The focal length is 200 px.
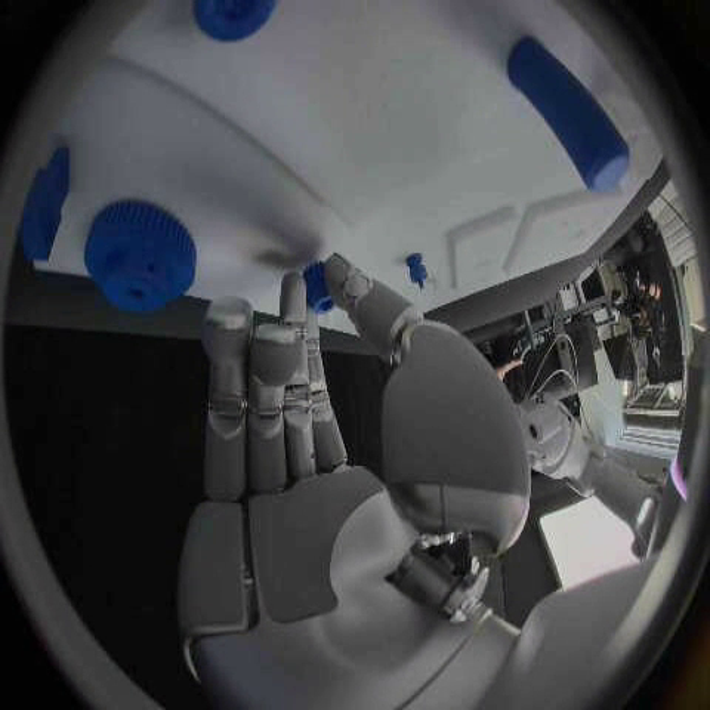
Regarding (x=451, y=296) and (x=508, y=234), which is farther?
(x=451, y=296)

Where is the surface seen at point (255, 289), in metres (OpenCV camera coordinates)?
(-0.070, -0.040, 0.137)

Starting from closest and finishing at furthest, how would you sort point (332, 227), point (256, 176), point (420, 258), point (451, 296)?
point (256, 176) < point (332, 227) < point (420, 258) < point (451, 296)

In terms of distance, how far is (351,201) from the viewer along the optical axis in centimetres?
8.5

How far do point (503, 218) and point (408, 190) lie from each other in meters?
0.081

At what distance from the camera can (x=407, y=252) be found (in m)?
0.138

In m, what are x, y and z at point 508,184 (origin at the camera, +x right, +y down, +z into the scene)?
(0.090, -0.078, 0.076)

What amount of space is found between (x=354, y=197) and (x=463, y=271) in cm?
13.2

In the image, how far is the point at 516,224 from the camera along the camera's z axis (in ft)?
0.346

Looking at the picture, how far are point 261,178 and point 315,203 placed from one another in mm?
28

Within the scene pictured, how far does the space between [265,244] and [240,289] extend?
0.046 m

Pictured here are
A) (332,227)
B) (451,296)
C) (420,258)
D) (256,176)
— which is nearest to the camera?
(256,176)

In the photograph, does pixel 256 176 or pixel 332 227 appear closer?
pixel 256 176

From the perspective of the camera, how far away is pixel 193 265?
0.078 meters

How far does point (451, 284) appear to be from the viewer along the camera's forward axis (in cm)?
21.0

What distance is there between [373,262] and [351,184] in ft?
0.236

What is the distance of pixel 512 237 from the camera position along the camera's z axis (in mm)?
121

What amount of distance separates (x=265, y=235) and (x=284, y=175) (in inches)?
1.36

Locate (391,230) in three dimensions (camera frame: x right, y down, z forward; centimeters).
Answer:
(2.6, -6.2, 11.3)

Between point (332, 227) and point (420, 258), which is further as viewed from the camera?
point (420, 258)

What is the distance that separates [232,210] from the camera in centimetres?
7.4

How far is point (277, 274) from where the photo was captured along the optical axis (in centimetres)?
13.0

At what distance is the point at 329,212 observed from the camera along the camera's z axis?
0.093 metres
